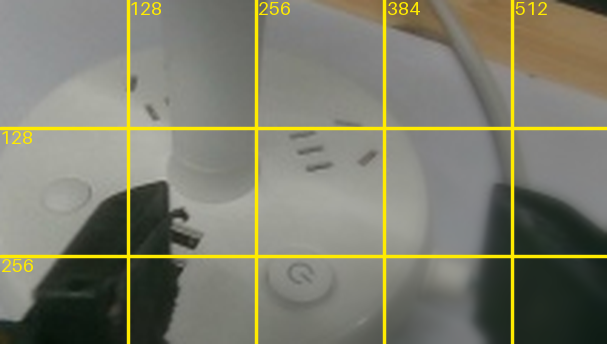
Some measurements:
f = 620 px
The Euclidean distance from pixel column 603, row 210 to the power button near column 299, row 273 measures 5 in.
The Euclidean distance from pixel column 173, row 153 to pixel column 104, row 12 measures 5 in.
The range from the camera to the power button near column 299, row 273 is 6 in.
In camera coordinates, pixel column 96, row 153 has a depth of 7 in.
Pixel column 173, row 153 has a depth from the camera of 6 in.
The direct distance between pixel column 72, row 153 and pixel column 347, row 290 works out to 3 in.
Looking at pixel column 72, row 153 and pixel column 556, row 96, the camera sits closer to pixel column 72, row 153.
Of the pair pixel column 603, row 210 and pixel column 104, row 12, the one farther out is pixel column 104, row 12.
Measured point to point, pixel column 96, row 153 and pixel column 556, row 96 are 7 in apart.
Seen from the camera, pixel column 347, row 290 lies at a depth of 6 in.
